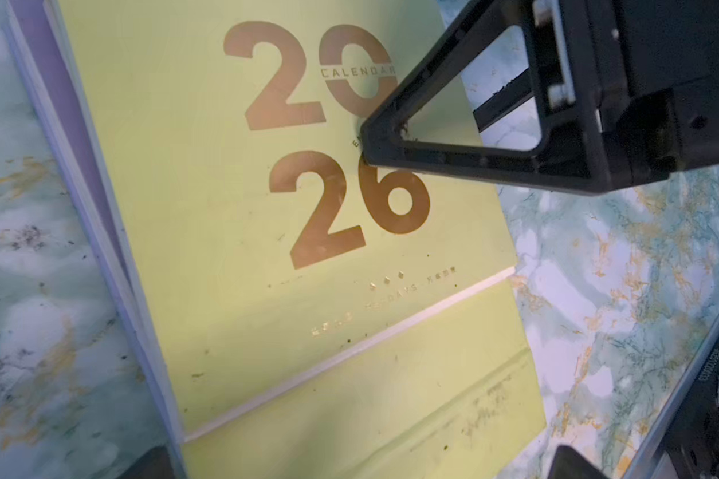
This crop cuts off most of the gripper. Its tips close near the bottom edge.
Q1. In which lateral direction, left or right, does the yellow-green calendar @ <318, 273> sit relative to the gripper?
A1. left

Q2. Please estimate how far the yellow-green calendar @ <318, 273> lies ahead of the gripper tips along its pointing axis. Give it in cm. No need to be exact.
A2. approx. 5cm

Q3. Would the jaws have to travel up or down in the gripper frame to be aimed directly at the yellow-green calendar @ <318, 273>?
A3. up

